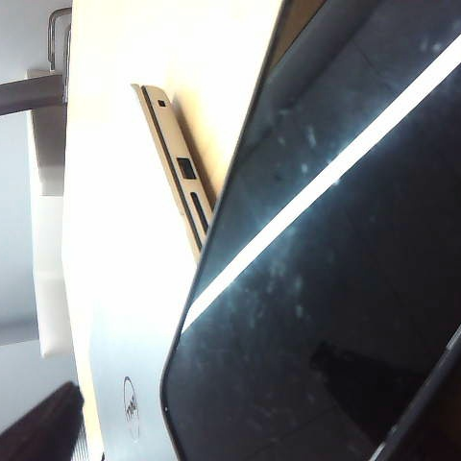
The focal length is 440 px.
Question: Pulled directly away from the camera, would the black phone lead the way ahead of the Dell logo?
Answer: No.

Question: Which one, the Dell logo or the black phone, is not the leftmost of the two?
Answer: The black phone.

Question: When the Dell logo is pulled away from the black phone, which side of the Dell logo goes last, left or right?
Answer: Right.

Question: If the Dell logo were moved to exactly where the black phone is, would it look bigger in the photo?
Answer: Yes.

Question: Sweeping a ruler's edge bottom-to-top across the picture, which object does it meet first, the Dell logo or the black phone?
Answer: The Dell logo.

